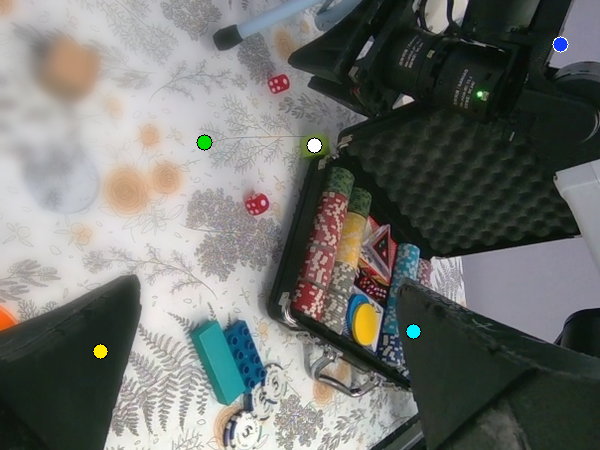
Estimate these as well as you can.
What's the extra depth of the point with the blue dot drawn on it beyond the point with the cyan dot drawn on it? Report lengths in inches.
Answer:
Approx. 26.7 inches
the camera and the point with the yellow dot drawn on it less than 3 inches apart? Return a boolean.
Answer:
False
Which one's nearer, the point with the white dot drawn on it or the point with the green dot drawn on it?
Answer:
The point with the green dot drawn on it
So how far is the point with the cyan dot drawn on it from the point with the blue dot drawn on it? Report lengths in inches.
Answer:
Approx. 34.8 inches
